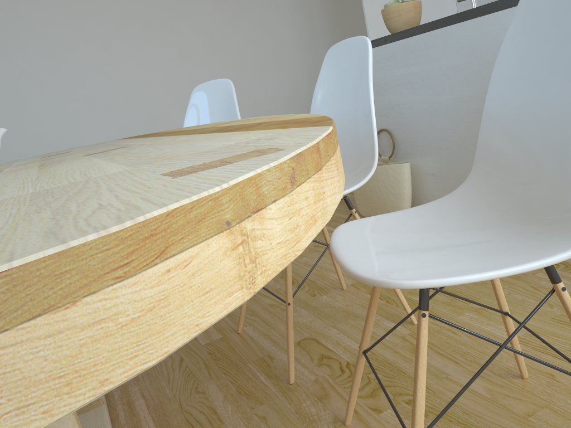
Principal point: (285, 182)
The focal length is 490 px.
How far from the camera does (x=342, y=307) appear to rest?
1748 mm

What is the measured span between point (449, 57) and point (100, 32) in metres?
3.26

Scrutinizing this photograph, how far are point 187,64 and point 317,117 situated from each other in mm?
4184

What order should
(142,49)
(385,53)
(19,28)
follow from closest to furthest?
1. (385,53)
2. (19,28)
3. (142,49)

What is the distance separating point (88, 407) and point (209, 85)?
149 cm

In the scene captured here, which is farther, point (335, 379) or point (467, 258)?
point (335, 379)

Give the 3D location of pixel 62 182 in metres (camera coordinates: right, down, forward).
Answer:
(-0.22, 0.00, 0.49)

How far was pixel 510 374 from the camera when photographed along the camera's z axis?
120 centimetres

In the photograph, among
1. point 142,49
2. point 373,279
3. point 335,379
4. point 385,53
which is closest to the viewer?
point 373,279

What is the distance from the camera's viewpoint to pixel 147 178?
0.37m

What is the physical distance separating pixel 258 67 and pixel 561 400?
14.1ft

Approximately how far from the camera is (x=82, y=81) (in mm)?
4255

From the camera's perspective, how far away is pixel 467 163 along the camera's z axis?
219 centimetres

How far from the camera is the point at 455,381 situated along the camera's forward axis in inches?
48.0

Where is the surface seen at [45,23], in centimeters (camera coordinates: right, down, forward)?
(-199, -133, 410)

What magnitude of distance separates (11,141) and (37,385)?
4442 mm

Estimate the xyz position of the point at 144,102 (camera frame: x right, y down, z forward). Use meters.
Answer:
(-1.28, -0.73, 4.49)

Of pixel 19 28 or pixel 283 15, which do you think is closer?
pixel 19 28

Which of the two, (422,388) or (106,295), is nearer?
(106,295)

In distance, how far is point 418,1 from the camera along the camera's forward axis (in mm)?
2469

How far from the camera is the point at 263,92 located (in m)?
4.99

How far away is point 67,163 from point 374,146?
0.84 metres

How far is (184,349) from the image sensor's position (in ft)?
5.49
